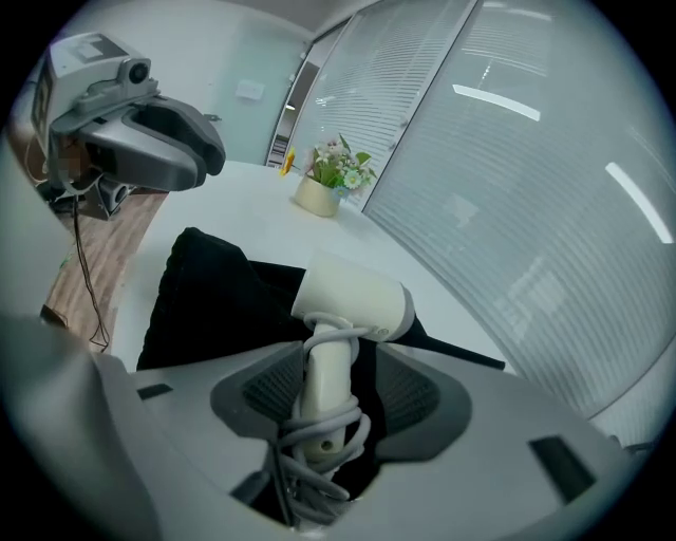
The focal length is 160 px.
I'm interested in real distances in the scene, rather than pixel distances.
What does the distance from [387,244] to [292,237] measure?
0.938 feet

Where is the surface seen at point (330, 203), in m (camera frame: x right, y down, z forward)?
(-0.026, -0.159, 0.401)

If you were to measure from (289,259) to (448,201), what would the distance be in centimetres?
46.7

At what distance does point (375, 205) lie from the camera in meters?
0.602

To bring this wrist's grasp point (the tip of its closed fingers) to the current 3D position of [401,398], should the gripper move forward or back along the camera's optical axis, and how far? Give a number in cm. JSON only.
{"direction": "back", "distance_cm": 4.4}

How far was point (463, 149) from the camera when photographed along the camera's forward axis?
0.333 metres

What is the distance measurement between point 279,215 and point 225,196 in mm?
138

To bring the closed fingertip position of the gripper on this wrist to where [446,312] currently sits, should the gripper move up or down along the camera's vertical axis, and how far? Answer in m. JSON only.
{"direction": "down", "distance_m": 0.055}

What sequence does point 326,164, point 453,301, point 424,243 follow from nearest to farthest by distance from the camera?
point 326,164 < point 453,301 < point 424,243

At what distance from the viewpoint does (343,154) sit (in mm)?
321

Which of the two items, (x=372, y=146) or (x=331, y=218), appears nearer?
(x=331, y=218)

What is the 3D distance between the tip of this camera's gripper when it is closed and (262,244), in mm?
189

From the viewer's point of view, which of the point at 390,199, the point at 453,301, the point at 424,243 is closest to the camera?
the point at 453,301

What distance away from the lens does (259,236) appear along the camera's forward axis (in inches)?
9.63

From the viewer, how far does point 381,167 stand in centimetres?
54.7

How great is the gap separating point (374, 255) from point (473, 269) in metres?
0.292

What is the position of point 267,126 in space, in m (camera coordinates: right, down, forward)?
(-0.918, -1.756, 1.535)

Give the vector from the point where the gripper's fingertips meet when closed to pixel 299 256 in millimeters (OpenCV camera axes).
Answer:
(-58, -65, 145)

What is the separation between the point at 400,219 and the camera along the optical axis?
0.529m

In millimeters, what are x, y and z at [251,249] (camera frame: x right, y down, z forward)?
(-128, -20, 214)

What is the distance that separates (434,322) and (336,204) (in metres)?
0.366

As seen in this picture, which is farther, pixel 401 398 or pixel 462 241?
pixel 462 241

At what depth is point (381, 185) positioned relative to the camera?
1.865 ft

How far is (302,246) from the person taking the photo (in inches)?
10.82

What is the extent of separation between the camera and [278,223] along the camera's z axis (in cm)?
29.9

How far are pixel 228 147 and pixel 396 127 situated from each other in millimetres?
2099

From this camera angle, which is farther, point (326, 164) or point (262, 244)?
point (326, 164)
